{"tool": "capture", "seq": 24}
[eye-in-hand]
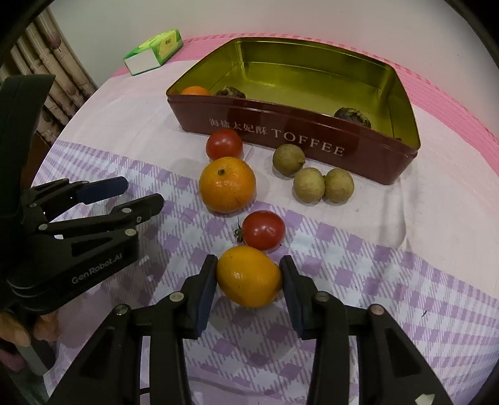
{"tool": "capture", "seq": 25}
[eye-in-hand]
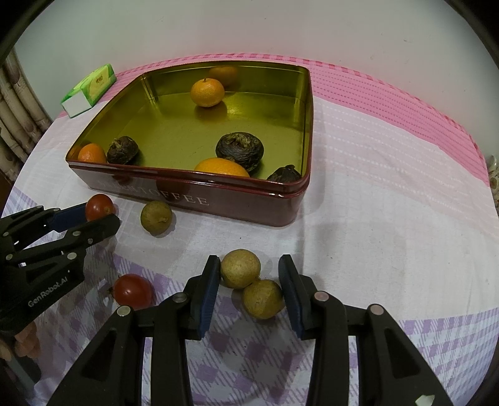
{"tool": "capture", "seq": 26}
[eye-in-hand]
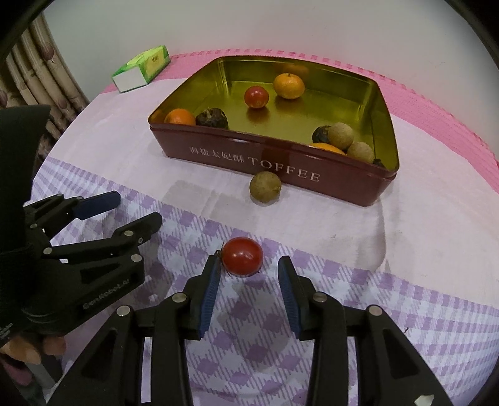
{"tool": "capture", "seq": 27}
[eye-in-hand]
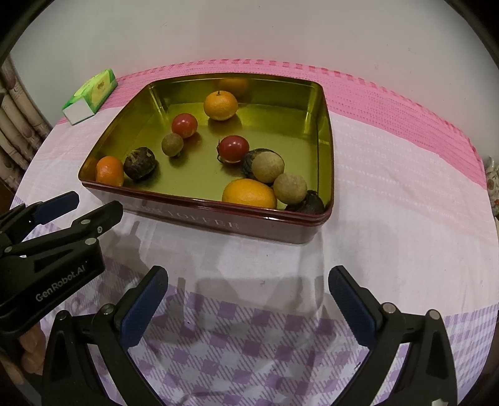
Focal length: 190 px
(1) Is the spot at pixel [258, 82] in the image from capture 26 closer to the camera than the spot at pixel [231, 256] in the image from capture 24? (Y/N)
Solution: N
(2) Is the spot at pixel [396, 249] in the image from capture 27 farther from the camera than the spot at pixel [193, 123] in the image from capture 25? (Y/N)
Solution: N
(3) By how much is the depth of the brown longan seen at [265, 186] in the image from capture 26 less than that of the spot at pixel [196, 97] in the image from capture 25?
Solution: 1.6 inches
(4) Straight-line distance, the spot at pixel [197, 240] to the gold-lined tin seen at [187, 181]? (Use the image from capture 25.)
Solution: 1.9 inches
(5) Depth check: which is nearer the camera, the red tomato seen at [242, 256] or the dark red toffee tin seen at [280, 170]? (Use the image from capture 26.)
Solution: the red tomato
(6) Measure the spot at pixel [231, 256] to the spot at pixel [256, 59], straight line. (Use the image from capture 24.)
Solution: 11.6 inches
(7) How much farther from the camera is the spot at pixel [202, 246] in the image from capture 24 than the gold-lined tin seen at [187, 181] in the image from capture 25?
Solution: 1.3 inches
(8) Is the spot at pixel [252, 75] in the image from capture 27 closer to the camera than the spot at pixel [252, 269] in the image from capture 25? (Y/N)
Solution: N
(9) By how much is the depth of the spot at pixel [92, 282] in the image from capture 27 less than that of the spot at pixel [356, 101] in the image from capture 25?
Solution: 2.9 inches
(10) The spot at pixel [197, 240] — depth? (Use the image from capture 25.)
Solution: 5.4 inches
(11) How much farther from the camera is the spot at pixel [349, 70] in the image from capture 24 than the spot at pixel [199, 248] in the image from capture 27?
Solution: 1.3 inches
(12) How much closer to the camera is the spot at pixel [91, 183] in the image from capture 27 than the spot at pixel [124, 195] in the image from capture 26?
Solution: 2.0 inches
